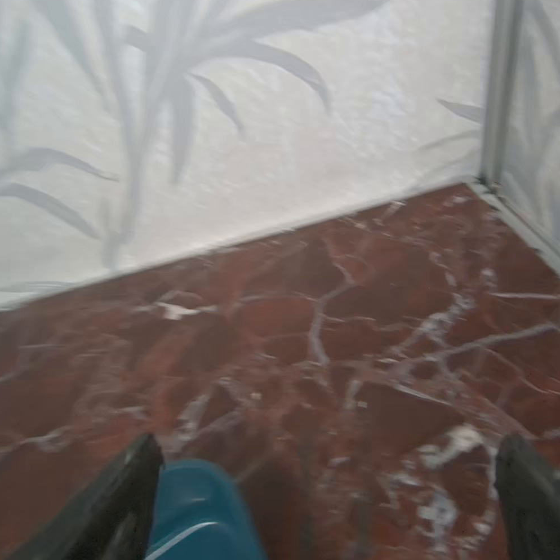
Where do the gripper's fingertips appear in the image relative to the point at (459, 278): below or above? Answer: below
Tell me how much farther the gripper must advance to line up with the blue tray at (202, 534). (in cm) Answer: 9.6 centimeters
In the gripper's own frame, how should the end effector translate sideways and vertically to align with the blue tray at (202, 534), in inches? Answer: left: 3.4 inches, then down: 8.8 inches
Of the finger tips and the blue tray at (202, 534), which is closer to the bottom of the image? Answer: the blue tray at (202, 534)
